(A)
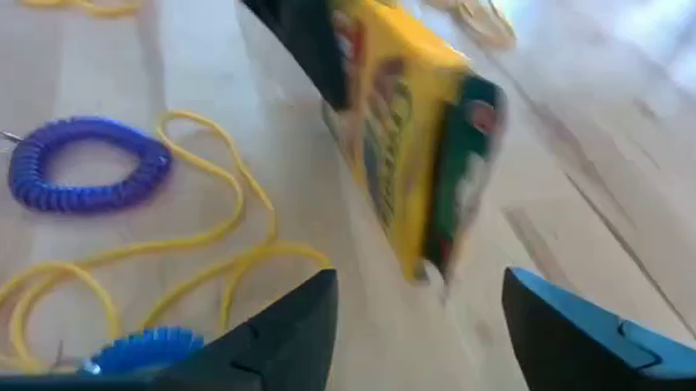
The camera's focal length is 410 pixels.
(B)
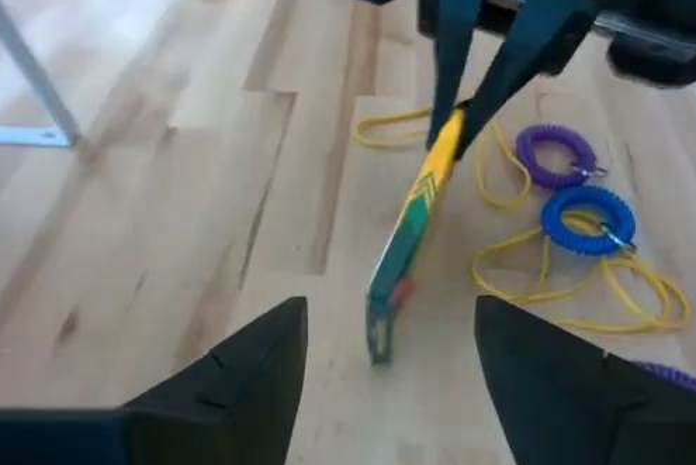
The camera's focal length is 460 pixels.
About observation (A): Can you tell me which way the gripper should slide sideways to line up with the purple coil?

left

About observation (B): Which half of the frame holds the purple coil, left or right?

right

